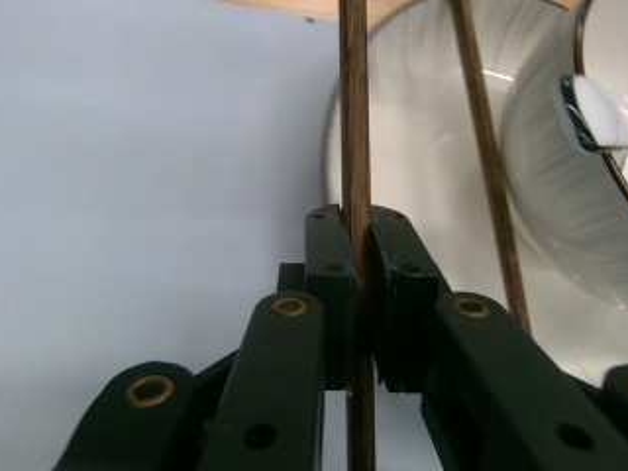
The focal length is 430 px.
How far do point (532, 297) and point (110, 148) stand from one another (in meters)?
0.17

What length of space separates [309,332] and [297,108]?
127 millimetres

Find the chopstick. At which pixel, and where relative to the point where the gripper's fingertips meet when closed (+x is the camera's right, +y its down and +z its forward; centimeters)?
(356,118), offset (0.1, -2.9, -1.2)

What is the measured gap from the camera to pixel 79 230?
0.460 ft

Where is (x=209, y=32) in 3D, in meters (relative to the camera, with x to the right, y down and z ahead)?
(-0.043, -0.083, 0.172)

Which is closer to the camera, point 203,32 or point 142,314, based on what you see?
point 142,314

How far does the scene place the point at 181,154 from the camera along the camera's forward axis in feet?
0.51

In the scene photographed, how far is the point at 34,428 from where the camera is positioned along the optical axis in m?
0.12

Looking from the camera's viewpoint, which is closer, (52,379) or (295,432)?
(295,432)

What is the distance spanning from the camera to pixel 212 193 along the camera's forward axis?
0.15m

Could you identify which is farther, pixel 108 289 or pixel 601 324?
pixel 601 324

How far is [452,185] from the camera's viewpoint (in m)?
0.18

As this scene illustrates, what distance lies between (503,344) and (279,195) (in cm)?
11.1

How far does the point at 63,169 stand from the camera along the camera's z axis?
14.4 centimetres

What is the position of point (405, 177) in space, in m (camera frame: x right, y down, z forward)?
(0.037, -0.023, 0.173)

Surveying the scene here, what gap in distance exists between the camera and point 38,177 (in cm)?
14.1

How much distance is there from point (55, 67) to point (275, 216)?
9.6 centimetres

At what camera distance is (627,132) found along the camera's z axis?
3.55 inches
